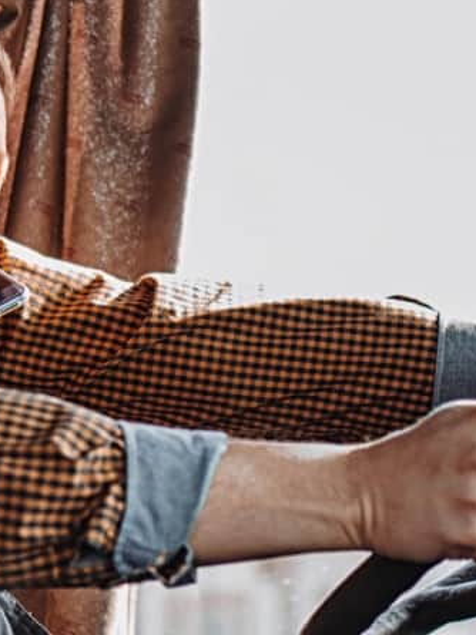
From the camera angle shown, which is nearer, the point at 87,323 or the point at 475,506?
the point at 475,506

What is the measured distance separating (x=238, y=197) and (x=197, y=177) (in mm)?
74

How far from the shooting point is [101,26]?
7.82 ft

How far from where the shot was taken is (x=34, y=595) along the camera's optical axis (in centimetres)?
225

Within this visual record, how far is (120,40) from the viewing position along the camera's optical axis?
2373 mm

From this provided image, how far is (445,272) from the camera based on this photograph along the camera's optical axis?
2.12 metres

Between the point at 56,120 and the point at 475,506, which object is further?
the point at 56,120

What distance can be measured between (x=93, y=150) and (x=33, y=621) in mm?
1075

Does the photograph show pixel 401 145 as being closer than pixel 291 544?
No

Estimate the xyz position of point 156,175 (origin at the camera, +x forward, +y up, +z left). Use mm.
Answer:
(2331, 212, 124)

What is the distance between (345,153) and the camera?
2239 mm

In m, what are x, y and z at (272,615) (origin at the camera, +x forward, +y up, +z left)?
(2.29, -0.45, -0.05)

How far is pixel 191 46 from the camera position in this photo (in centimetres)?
234

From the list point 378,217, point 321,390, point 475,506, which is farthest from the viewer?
point 378,217

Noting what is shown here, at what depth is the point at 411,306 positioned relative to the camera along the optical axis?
1.63 meters

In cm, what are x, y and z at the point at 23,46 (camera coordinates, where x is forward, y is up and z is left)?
(241, 42, 33)

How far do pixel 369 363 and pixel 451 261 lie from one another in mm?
552

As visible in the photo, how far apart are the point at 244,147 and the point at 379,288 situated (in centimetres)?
34

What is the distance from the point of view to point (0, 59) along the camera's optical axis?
1.86 meters

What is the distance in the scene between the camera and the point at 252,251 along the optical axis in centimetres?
228

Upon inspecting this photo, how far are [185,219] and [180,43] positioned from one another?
27 cm

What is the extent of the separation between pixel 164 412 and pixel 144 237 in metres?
0.69

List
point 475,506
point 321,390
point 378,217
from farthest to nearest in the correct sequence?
1. point 378,217
2. point 321,390
3. point 475,506
